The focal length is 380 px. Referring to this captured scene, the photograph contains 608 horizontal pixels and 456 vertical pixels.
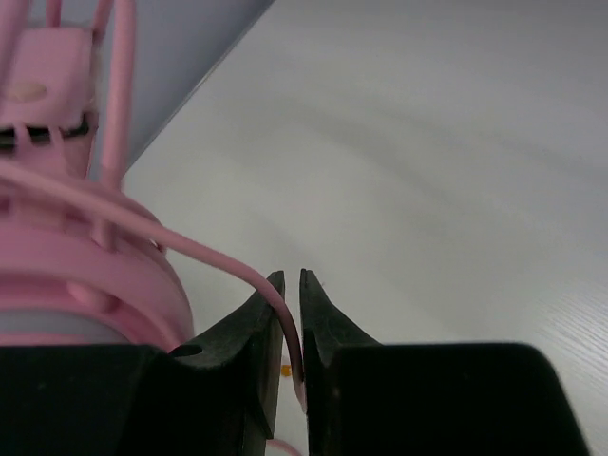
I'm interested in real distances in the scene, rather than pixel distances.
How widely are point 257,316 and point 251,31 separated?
2.177 ft

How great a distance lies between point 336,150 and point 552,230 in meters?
0.238

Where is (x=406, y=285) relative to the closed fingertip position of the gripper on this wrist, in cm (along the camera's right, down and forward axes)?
(9.7, 3.1, 19.5)

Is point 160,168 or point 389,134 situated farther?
point 160,168

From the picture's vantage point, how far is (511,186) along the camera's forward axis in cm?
33.9

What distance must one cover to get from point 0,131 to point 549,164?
0.403 meters

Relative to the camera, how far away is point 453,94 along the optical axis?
0.407m

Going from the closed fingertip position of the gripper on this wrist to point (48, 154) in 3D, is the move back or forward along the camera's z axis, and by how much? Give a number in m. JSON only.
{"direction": "forward", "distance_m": 0.054}

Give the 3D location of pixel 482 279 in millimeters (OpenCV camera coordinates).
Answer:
(149, 42, 317)

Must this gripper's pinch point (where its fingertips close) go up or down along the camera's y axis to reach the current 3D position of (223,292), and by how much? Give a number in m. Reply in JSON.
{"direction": "down", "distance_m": 0.052}

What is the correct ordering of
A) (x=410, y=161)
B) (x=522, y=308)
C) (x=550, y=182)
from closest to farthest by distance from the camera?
(x=522, y=308) → (x=550, y=182) → (x=410, y=161)

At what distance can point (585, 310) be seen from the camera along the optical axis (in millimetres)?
276

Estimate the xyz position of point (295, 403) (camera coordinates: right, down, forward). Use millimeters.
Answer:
(-9, 158, 343)

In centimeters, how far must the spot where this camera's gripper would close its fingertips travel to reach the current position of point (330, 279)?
23.6

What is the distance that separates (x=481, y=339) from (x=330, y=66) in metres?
0.396

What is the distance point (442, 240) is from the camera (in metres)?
0.346

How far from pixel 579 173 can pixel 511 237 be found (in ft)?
0.262

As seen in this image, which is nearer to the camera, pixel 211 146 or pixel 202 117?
pixel 211 146

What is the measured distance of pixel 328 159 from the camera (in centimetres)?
44.8

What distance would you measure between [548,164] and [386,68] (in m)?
0.229

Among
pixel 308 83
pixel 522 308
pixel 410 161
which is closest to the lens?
pixel 522 308

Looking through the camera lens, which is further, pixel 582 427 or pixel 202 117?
pixel 202 117

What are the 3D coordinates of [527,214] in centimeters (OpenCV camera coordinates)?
(19.2, -1.4, 32.3)

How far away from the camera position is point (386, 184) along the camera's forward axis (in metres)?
0.398

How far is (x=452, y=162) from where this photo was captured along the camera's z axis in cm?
37.4

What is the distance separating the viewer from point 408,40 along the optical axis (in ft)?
1.542

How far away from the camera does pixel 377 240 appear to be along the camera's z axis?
37.5 centimetres
